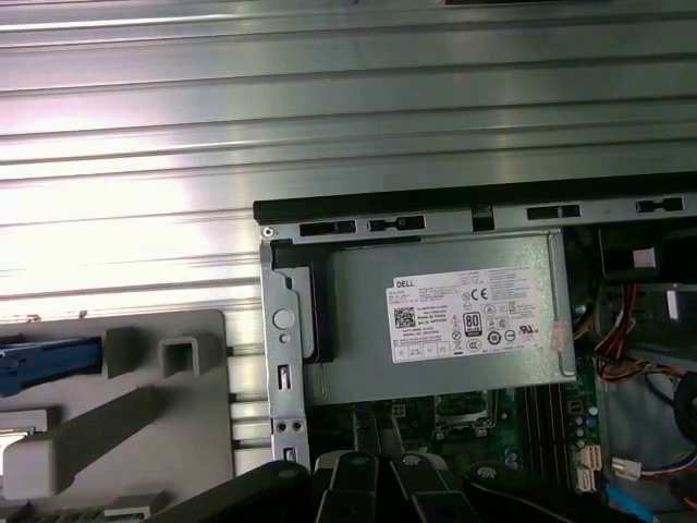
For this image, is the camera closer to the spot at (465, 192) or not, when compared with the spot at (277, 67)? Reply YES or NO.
YES
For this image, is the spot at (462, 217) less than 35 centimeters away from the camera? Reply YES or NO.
YES
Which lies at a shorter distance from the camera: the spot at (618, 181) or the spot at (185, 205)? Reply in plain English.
When the spot at (618, 181) and the spot at (185, 205) are compared by distance to the camera, the closer is the spot at (618, 181).
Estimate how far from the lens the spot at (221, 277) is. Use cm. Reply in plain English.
The distance between the lens and the spot at (221, 277) is 37.3 centimeters.
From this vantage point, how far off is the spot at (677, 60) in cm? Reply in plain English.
Seen from the camera, the spot at (677, 60) lies at a depth of 39.4 centimeters.
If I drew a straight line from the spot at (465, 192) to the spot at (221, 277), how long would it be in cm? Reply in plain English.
distance from the spot at (465, 192) to the spot at (221, 277) is roughly 23.8 centimeters
